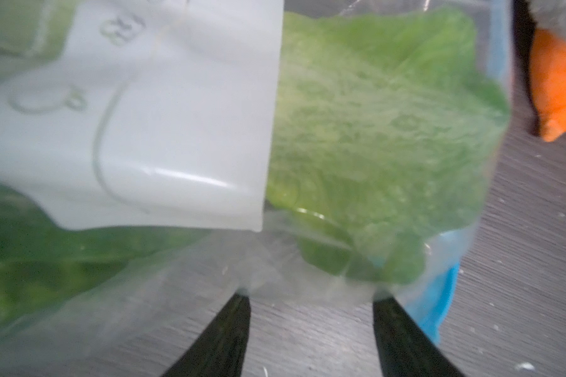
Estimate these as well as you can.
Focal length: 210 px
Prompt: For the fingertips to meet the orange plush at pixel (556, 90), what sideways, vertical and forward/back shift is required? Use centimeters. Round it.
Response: 20cm right; 7cm up; 12cm forward

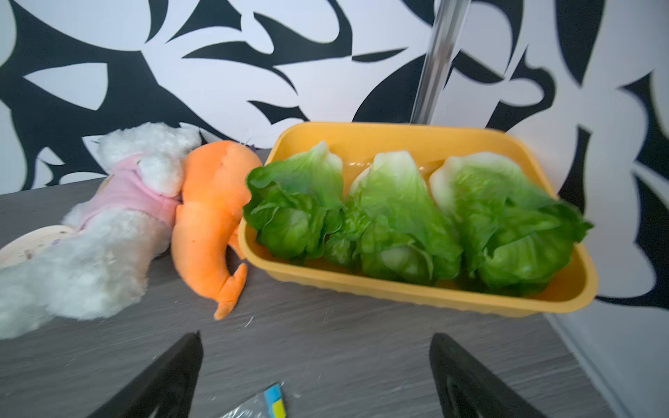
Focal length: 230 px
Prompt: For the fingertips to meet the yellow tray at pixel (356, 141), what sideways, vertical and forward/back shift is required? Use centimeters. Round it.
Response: 5cm right; 1cm up; 32cm forward

